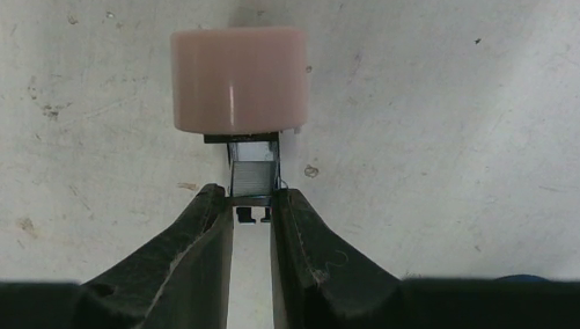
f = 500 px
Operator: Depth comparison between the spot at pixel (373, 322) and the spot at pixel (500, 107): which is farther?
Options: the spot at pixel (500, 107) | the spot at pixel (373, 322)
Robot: the spot at pixel (500, 107)
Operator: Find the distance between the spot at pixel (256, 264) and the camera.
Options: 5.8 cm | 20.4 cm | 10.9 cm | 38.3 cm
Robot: 20.4 cm
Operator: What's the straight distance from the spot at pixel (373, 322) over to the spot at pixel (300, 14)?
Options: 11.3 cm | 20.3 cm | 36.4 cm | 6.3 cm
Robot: 11.3 cm
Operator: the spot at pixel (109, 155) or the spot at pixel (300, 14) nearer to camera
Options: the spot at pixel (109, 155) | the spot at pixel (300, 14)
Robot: the spot at pixel (300, 14)
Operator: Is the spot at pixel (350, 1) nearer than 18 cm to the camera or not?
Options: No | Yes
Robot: Yes
